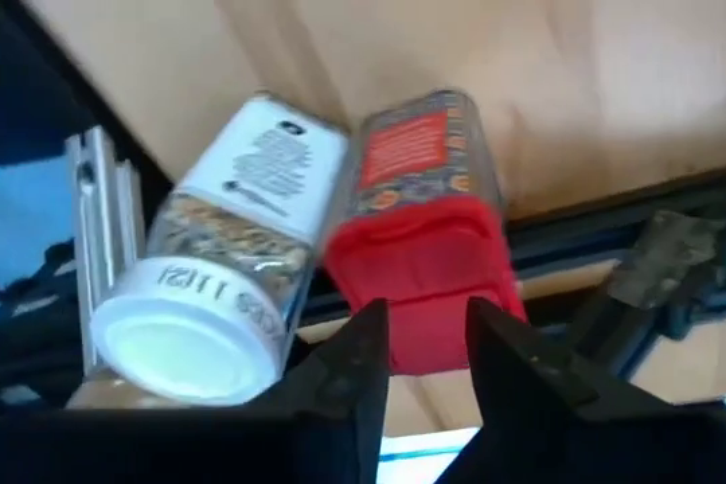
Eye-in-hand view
<question>Is the width of the jar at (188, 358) greater than 2.4 centimeters? Answer yes or no.</question>
<answer>yes</answer>
<question>Please state how far the small red boxy pack at (416, 253) has to travel left/right, up/down and forward/back, in directions relative to the camera, to get to the jar at (188, 358). [cm] A rough figure will do.</question>
<answer>left by 6 centimeters, down by 3 centimeters and forward by 0 centimeters</answer>
